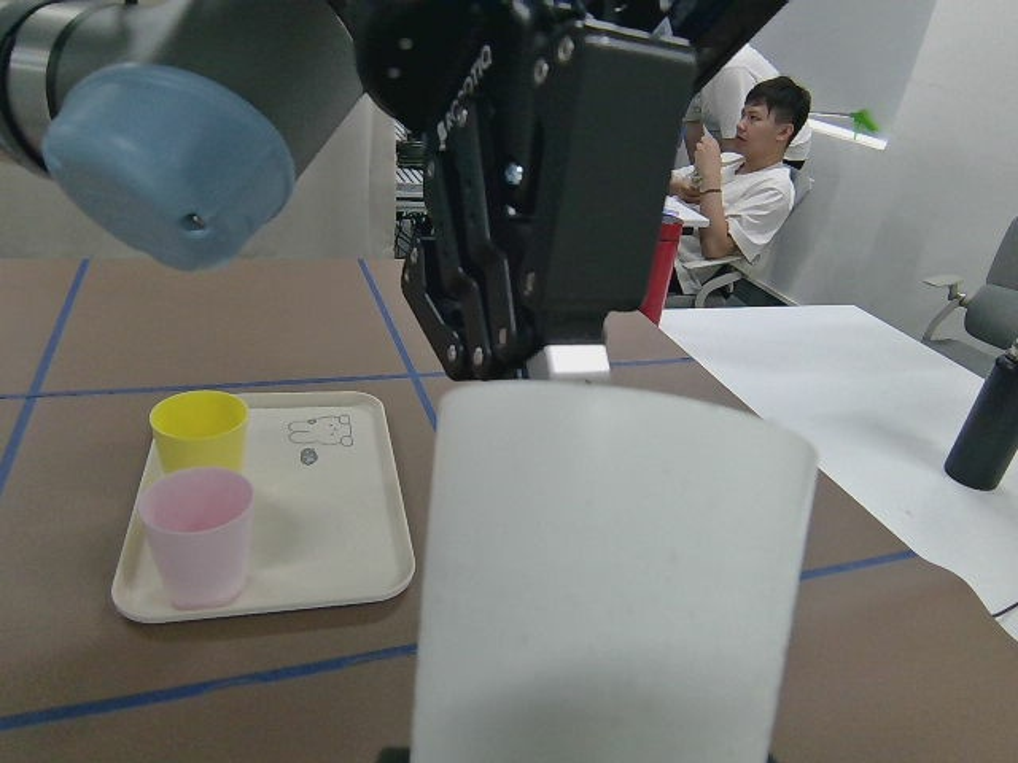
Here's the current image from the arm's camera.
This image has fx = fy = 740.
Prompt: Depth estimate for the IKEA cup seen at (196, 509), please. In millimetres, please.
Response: About 558 mm.

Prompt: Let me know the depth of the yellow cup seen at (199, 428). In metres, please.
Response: About 0.647 m.

